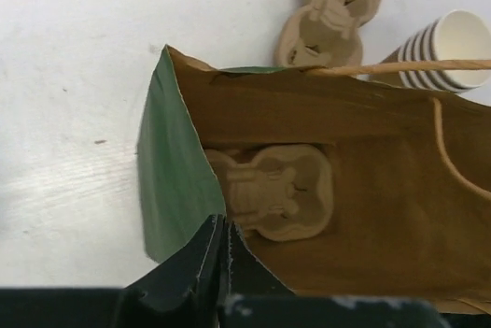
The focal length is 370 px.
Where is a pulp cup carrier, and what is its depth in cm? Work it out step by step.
Pixel: (276, 189)
Edges: (268, 146), (276, 241)
Apparent size = sqrt((276 - 268)^2 + (241 - 146)^2) = 95 px
Actual size ≈ 9.6 cm
Depth = focal length * actual size / apparent size = 370 * 9.6 / 95 = 37.4 cm
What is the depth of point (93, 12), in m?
0.424
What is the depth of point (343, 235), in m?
0.342
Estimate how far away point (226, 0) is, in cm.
47.1
